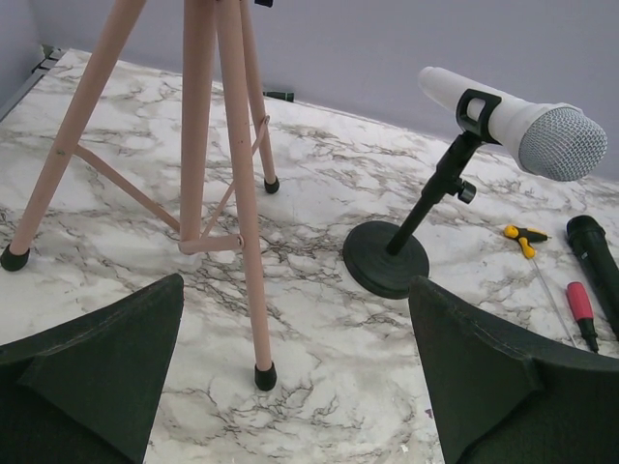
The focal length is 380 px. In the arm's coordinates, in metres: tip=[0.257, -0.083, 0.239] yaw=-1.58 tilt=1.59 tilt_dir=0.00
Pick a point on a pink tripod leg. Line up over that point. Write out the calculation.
Pink tripod leg: at (123, 16)
Going straight down, the gripper lands at: (230, 433)
Offset right in the picture ≈ -0.108 m
Offset up in the picture ≈ 0.148 m
Picture right, in the arm's axes = (cos(yaw), sin(yaw)) = (cos(-1.58), sin(-1.58)) = (-0.009, -1.000)
Picture up, in the arm's axes = (-sin(yaw), cos(yaw)) = (1.000, -0.009)
Move = offset right · picture right + offset up · picture up = -0.108 · (-0.009, -1.000) + 0.148 · (1.000, -0.009) = (0.149, 0.107) m
Target = tip + move = (0.257, -0.083) + (0.149, 0.107) = (0.406, 0.024) m
Length of the move = √(0.149² + 0.107²) = 0.183 m
Lined up before the move (within 0.02 m)? 0.183 ≥ 0.02, so no
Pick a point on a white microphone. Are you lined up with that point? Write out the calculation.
White microphone: at (555, 144)
Going straight down, the gripper lands at: (230, 433)
Offset right in the picture ≈ 0.159 m
Offset up in the picture ≈ 0.115 m
Picture right, in the arm's axes = (cos(yaw), sin(yaw)) = (cos(-1.58), sin(-1.58)) = (-0.009, -1.000)
Picture up, in the arm's axes = (-sin(yaw), cos(yaw)) = (1.000, -0.009)
Move = offset right · picture right + offset up · picture up = 0.159 · (-0.009, -1.000) + 0.115 · (1.000, -0.009) = (0.114, -0.160) m
Target = tip + move = (0.257, -0.083) + (0.114, -0.160) = (0.371, -0.243) m
Length of the move = √(0.114² + (-0.160)²) = 0.196 m
Lined up (within 0.02 m)? 0.196 ≥ 0.02, so no
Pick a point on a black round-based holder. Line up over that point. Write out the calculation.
Black round-based holder: at (383, 255)
Going straight down, the gripper lands at: (230, 433)
Offset right in the picture ≈ 0.154 m
Offset up in the picture ≈ 0.201 m
Picture right, in the arm's axes = (cos(yaw), sin(yaw)) = (cos(-1.58), sin(-1.58)) = (-0.009, -1.000)
Picture up, in the arm's axes = (-sin(yaw), cos(yaw)) = (1.000, -0.009)
Move = offset right · picture right + offset up · picture up = 0.154 · (-0.009, -1.000) + 0.201 · (1.000, -0.009) = (0.200, -0.156) m
Target = tip + move = (0.257, -0.083) + (0.200, -0.156) = (0.457, -0.239) m
Length of the move = √(0.200² + (-0.156)²) = 0.254 m
Lined up before the move (within 0.02 m)? 0.254 ≥ 0.02, so no
